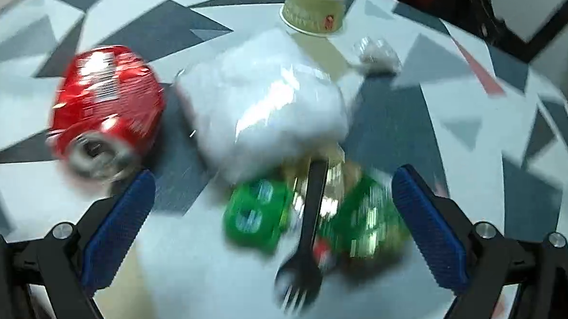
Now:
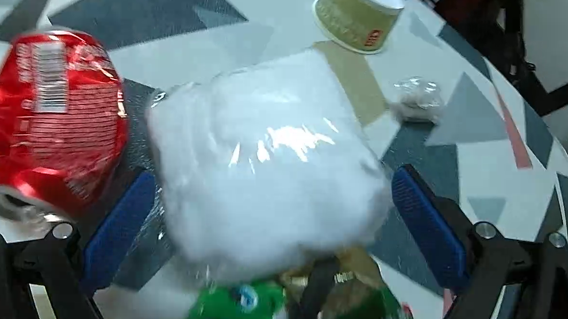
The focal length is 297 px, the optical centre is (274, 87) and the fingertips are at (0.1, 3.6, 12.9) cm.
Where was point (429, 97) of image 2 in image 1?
[381, 50]
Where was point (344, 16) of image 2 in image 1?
[303, 11]
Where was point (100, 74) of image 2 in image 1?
[138, 70]
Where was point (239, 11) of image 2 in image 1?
[225, 26]
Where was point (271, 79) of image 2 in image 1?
[253, 46]
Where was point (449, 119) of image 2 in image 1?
[409, 68]
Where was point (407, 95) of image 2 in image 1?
[362, 53]
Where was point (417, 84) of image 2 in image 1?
[368, 42]
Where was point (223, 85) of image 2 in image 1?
[222, 56]
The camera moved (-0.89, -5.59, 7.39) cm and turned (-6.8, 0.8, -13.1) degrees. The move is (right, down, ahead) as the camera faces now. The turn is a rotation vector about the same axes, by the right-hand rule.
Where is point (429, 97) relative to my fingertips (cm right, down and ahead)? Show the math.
Same point in image 1: (381, 50)
Lens distortion: significant, but it mostly cancels in the depth
Without the rotation = (381, 50) rotated by (6.8, -0.8, 13.1) degrees = (388, 39)
Disparity in y = 39 − 97 = -58 px
Pixels from centre = 39 − 87 = -48 px
Depth = (focal length × move down − pixels from centre × move ahead) ÷ disparity = (297 × (-5.59) − (-48) × 7.39) ÷ (-58) = (-1660.23 − (-354.72)) ÷ (-58) = -1305.51 ÷ (-58) = 22.5 cm
Right of the camera ≈ 13.1 cm
Down from the camera ≈ 0.8 cm
From the fingertips = (right, down, depth) − fingertips = (13.1, 0.8, 22.5) − (0.1, 3.6, 12.9) = (13.0, -2.8, 9.6) cm
Between the fingers? no
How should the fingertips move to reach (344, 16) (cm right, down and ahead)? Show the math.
Same point in image 1: (303, 11)
Lens distortion: small
Without the rotation = (303, 11) rotated by (6.8, -0.8, 13.1) degrees = (321, -19)
Disparity in y = -19 − 16 = -35 px
Pixels from centre = -19 − 87 = -106 px
Depth = (focal length × move down − pixels from centre × move ahead) ÷ disparity = (297 × (-5.59) − (-106) × 7.39) ÷ (-35) = (-1660.23 − (-783.34)) ÷ (-35) = -876.89 ÷ (-35) = 25.1 cm
Right of the camera ≈ 6.2 cm
Down from the camera ≈ -6.3 cm
From the fingertips = (right, down, depth) − fingertips = (6.2, -6.3, 25.1) − (0.1, 3.6, 12.9) = (6.1, -9.9, 12.2) cm
Between the fingers? no
